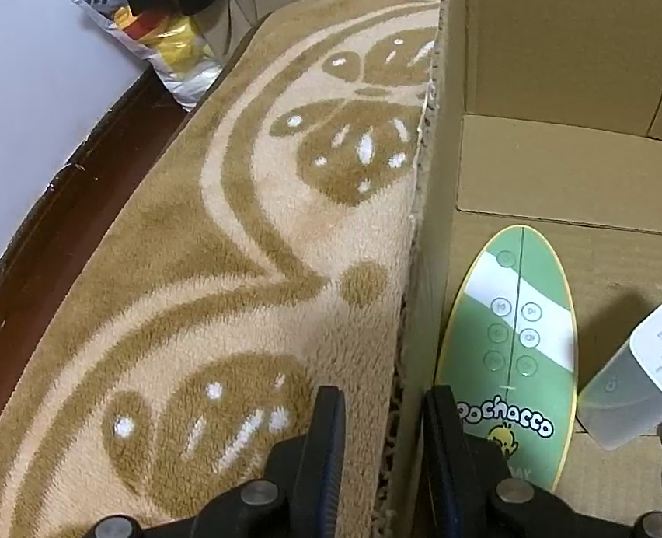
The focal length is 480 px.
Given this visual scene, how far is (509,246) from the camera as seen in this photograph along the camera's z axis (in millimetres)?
201

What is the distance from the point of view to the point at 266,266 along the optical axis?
0.825 ft

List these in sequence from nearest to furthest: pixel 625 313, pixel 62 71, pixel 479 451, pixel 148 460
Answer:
pixel 479 451
pixel 625 313
pixel 148 460
pixel 62 71

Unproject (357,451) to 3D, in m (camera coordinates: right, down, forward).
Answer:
(0.010, 0.074, 0.185)

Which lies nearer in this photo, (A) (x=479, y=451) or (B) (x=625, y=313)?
(A) (x=479, y=451)

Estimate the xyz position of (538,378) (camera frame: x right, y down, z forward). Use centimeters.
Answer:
(7.8, 4.2, 16.7)

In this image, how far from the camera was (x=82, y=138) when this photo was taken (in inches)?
38.93

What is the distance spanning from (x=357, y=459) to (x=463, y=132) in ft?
0.569

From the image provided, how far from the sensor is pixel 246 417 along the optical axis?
0.207 meters

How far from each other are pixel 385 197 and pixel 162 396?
156 millimetres

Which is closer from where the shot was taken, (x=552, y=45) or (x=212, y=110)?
(x=552, y=45)

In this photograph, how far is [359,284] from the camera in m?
0.231

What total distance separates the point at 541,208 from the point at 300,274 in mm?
124

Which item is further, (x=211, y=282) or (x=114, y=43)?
(x=114, y=43)

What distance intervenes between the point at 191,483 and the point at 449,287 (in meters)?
0.145

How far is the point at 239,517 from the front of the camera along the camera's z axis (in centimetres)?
7.0

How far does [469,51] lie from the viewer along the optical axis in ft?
0.690

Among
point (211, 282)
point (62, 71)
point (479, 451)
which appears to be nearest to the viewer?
point (479, 451)

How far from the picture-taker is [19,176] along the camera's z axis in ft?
2.837

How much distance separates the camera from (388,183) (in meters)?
0.262

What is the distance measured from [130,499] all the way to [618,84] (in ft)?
1.041

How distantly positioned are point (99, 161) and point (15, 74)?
0.317m

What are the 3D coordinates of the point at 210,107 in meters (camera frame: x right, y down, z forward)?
(-0.097, -0.127, 0.360)
